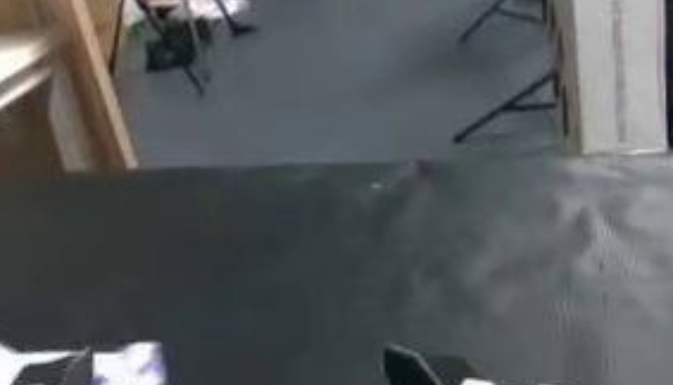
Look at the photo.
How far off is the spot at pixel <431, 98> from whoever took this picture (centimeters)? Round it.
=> 285 cm
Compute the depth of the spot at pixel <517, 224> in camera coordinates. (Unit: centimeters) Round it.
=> 47 cm
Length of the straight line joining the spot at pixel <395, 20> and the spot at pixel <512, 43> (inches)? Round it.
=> 29 in
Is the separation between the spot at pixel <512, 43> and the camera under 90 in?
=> No
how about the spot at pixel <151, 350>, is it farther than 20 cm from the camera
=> Yes
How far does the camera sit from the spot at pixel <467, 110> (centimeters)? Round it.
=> 271 cm
